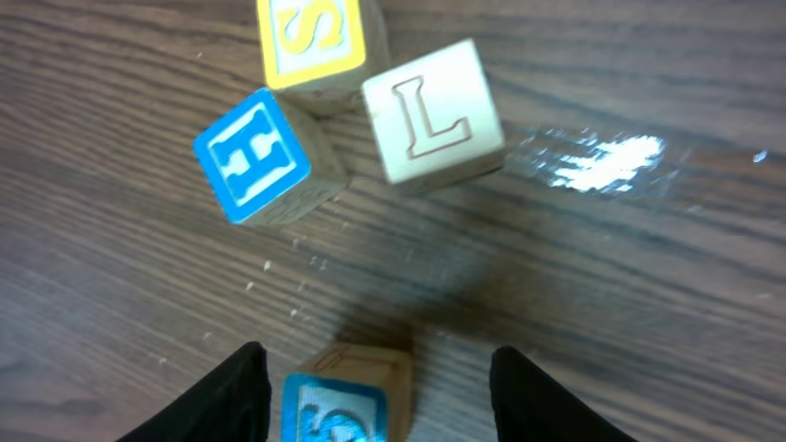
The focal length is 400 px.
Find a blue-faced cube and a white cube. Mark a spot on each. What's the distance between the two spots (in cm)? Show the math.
Blue-faced cube: at (272, 166), depth ≈ 11.3 cm
White cube: at (430, 103), depth ≈ 10.1 cm
Gap across the image ≈ 4.6 cm
Depth gap = 11.3 - 10.1 = 1.2 cm
Total distance = √(gap across the image² + depth gap²) = √(4.6² + 1.2²) = 4.8 cm
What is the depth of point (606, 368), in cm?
11.6
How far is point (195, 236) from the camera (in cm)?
15.6
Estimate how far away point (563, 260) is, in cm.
12.0
